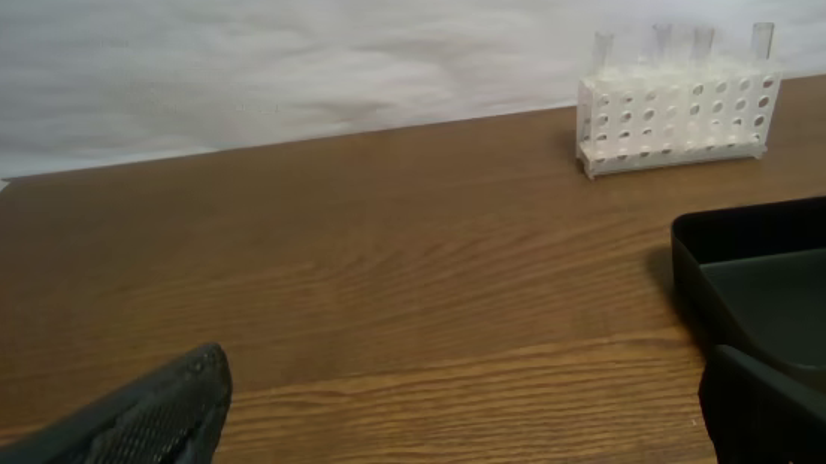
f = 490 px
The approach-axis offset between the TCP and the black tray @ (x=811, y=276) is 20.7 cm.
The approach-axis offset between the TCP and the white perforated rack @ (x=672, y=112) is 36.5 cm.
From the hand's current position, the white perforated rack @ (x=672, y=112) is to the right.
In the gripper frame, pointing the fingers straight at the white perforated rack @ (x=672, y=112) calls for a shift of 18.2 cm right and 5.2 cm down.
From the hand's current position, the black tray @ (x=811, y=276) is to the right.
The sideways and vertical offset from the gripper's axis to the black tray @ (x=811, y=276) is 23.4 cm right and 12.1 cm down.
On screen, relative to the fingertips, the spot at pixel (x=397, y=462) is lower.
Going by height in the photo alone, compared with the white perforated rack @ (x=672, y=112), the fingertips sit lower.
